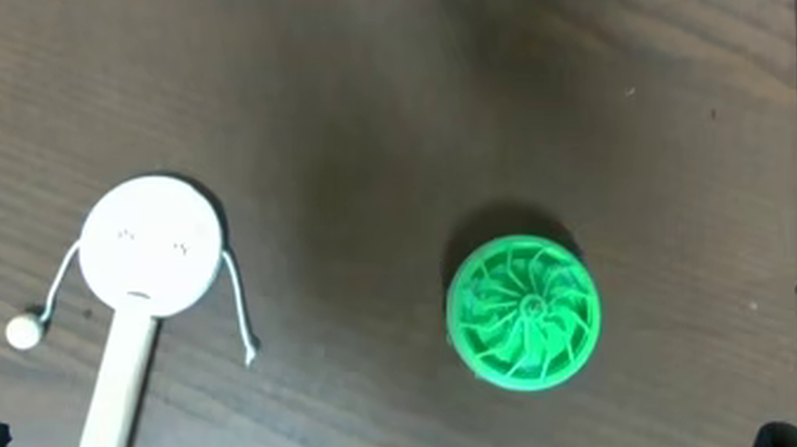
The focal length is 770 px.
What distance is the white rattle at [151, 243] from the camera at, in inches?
It's 10.7 in away.
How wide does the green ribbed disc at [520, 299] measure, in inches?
Maybe 2.0 in.
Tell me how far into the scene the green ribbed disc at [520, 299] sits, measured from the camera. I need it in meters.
About 0.254 m.
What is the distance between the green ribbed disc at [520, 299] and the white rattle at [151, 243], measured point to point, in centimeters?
13.0 cm
